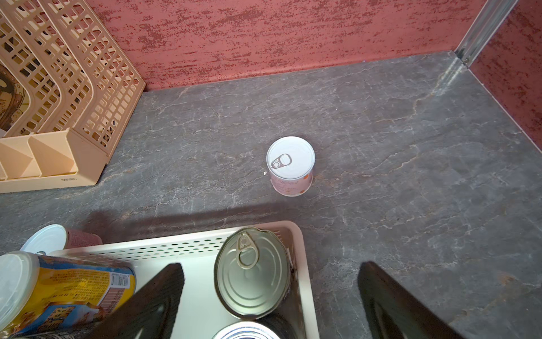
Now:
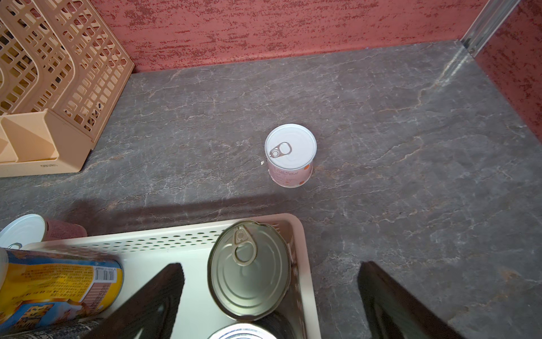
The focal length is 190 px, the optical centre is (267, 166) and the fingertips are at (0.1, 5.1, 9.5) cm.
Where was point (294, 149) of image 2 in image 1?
[293, 160]
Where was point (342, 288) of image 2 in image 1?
[342, 292]
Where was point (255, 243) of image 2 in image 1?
[257, 248]
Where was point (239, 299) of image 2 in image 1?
[243, 300]
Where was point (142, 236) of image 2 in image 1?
[154, 243]
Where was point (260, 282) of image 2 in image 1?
[261, 284]
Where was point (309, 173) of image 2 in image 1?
[309, 182]
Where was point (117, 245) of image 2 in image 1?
[131, 252]
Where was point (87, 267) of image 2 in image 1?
[104, 273]
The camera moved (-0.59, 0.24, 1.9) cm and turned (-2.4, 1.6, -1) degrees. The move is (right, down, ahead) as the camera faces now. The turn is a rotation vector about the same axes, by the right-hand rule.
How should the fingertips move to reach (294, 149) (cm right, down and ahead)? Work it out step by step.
Match in image 1: (293, 160)
Lens distortion: small
Without the rotation = (293, 160) rotated by (2.4, -1.6, 1) degrees = (288, 152)
Parallax in x = 288 − 294 = -6 px, too small to triangulate
Depth by eye ≈ 27.5 cm
Right of the camera ≈ 3.8 cm
Down from the camera ≈ -2.2 cm
From the fingertips = (right, down, depth) − fingertips = (3.8, -2.2, 27.5) − (0.1, 5.1, 9.5) = (3.7, -7.3, 18.0) cm
Between the fingers? no
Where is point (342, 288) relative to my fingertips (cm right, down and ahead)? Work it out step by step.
Match in image 1: (342, 292)
Lens distortion: small
Without the rotation = (342, 292) rotated by (2.4, -1.6, 1) degrees = (332, 281)
Parallax in x = 332 − 342 = -10 px
Pixels from centre = 332 − 267 = 65 px
Depth = (focal length × move right − pixels from centre × move ahead) ÷ parallax = (190 × (-0.59) − 65 × 1.9) ÷ (-10) = (-112.1 − 123.5) ÷ (-10) = -235.6 ÷ (-10) = 23.6 cm
Right of the camera ≈ 9.3 cm
Down from the camera ≈ 14.1 cm
From the fingertips = (right, down, depth) − fingertips = (9.3, 14.1, 23.6) − (0.1, 5.1, 9.5) = (9.2, 9.0, 14.1) cm
Between the fingers? no
